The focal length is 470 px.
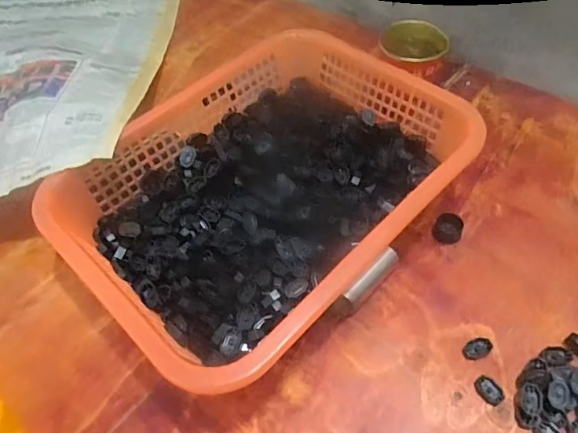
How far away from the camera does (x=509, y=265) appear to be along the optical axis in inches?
16.67

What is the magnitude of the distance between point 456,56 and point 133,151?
1.333 ft

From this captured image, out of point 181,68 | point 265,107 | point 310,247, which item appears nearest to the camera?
point 310,247

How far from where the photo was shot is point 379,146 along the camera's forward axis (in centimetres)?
45.9

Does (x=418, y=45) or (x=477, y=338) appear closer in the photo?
(x=477, y=338)

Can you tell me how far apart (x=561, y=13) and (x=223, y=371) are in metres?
0.507

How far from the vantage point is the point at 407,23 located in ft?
1.604

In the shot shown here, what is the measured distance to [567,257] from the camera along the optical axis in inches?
16.60

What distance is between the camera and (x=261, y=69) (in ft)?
1.653

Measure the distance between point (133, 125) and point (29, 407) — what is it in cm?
25.1

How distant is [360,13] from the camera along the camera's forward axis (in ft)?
2.150

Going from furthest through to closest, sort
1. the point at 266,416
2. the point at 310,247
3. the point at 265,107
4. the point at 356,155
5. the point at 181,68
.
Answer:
the point at 181,68
the point at 265,107
the point at 356,155
the point at 310,247
the point at 266,416

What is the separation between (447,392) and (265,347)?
15.6 centimetres

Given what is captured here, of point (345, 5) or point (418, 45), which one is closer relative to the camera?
point (418, 45)

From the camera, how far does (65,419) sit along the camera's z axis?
1.217ft

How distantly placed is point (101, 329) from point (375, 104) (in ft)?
1.108

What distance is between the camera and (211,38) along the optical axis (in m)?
0.663

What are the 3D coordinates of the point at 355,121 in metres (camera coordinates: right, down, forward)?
(0.067, -0.096, 0.480)

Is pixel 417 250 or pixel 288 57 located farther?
pixel 288 57

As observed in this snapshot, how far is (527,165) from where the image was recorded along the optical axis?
1.610 feet

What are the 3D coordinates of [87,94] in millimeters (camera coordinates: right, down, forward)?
(-209, -127, 491)

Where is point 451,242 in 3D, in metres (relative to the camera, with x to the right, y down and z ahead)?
(0.151, 0.024, 0.439)

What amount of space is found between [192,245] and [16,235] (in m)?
0.187
